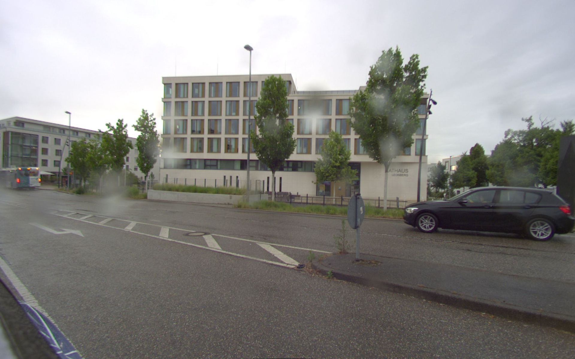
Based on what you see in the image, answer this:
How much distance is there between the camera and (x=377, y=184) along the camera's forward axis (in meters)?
51.0

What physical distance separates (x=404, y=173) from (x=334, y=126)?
13.9m

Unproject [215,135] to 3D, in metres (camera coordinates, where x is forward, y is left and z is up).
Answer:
(53.72, 12.23, 7.46)

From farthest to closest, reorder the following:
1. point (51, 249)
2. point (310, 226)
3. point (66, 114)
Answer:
point (66, 114) → point (310, 226) → point (51, 249)

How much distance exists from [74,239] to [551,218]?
41.2 ft

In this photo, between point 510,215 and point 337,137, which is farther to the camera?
point 337,137

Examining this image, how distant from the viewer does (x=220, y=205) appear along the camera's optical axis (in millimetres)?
19620

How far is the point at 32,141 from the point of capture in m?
79.7

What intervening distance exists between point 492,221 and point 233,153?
4793 cm

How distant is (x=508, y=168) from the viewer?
33.2 metres

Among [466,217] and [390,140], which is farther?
[390,140]

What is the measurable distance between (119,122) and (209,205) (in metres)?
16.2

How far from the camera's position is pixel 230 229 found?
393 inches

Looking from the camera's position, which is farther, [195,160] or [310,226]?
[195,160]

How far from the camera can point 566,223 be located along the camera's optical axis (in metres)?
7.52

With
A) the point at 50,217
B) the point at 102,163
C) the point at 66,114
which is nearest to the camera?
the point at 50,217

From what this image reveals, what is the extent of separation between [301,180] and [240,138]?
1300 centimetres

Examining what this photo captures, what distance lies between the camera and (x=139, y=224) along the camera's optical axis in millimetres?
11207

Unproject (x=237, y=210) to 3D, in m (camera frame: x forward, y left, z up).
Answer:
(17.09, 2.59, -1.77)

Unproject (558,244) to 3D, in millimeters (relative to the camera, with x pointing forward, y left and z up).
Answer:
(7355, -6769, -1585)

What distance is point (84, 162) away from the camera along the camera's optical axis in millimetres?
31187

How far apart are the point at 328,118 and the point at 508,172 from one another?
26.4m

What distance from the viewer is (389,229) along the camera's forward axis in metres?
9.65
